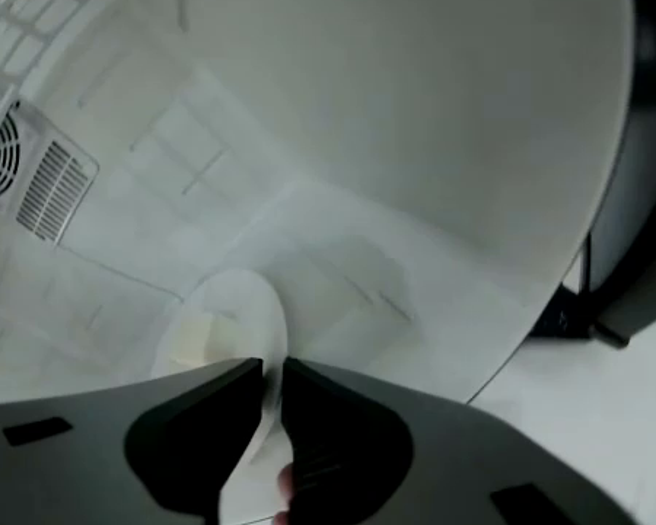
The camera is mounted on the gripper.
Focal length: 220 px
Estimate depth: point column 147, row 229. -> 6.2 in
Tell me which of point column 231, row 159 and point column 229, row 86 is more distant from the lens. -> Point column 231, row 159
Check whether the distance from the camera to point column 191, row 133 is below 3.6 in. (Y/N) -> N
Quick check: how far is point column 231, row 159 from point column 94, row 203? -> 5.2 in
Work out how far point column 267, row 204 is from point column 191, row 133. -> 3.9 in
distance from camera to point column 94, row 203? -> 4.7 in
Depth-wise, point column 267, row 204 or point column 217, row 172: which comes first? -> Point column 217, row 172
